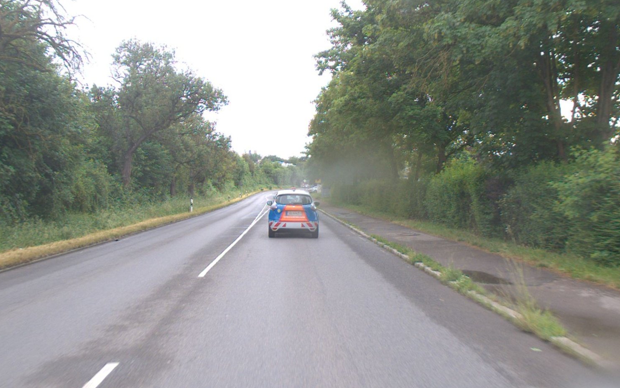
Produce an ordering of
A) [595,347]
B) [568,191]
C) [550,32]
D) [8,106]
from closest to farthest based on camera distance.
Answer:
1. [595,347]
2. [568,191]
3. [550,32]
4. [8,106]

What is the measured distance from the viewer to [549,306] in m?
8.85

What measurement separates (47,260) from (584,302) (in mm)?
12182

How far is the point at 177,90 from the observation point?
129 feet

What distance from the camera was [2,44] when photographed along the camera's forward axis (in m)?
20.8

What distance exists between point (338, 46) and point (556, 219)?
3312 centimetres

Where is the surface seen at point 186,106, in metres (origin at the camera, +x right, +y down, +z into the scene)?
(-7.72, -5.18, 41.95)

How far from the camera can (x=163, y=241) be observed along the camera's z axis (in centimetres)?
2142

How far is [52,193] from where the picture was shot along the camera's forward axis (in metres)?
28.9

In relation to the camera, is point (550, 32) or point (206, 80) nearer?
point (550, 32)

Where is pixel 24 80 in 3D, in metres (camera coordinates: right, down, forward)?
(-9.92, -3.76, 23.36)

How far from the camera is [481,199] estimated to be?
22114 millimetres

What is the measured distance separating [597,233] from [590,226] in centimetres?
50

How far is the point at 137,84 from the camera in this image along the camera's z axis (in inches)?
1537

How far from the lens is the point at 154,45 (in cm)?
4281

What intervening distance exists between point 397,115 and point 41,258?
2168 centimetres

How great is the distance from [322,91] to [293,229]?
41349mm

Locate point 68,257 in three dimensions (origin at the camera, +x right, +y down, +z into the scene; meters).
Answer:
(-6.03, 1.52, 16.85)

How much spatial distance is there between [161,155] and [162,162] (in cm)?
81

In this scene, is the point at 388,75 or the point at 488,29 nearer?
the point at 488,29

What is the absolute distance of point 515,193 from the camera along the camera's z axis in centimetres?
1908

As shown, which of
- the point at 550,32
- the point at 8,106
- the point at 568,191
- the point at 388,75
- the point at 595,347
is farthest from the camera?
the point at 388,75
